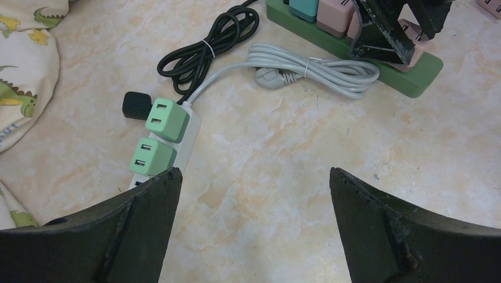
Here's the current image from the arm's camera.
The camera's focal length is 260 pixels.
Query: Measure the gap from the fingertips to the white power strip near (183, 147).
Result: About 7.9 in.
